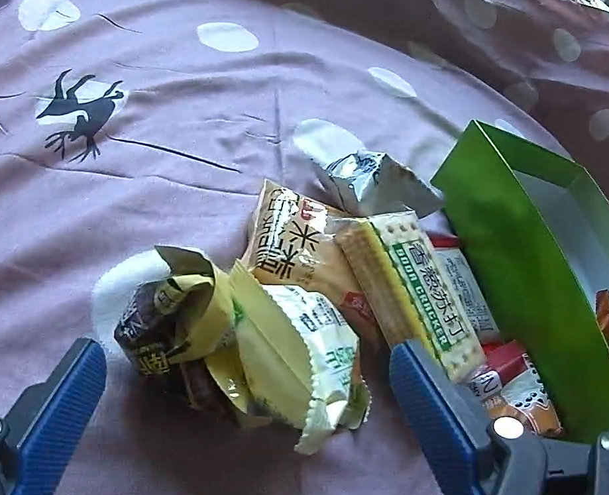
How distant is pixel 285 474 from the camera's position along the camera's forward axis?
0.511 ft

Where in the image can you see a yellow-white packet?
(305, 359)

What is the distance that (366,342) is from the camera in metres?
0.21

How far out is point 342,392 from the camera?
0.424ft

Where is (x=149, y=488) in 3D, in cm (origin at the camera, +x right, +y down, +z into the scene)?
(-5.8, 9.7, 13.2)

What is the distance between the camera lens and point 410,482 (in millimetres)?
173

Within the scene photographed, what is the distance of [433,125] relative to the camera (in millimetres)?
420

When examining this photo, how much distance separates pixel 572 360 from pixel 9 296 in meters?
0.30

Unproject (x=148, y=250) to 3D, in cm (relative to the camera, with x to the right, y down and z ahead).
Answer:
(-8.0, 0.2, 20.0)

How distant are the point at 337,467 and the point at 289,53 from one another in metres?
0.38

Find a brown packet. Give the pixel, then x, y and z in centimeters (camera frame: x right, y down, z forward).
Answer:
(158,325), at (-5.3, 2.9, 13.9)

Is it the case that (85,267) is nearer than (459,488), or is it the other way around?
(459,488)

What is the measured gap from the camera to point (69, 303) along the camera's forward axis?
164mm

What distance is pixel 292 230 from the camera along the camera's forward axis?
20.9 cm

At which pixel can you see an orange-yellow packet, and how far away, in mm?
(297,246), 204 mm

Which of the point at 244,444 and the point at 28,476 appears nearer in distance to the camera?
the point at 28,476

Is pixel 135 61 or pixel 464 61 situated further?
pixel 464 61

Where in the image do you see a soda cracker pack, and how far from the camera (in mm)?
[423,293], 206 mm

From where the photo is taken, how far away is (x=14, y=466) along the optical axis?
0.184 ft

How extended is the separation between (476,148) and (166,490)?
29.3 cm

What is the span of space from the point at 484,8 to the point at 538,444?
721 mm
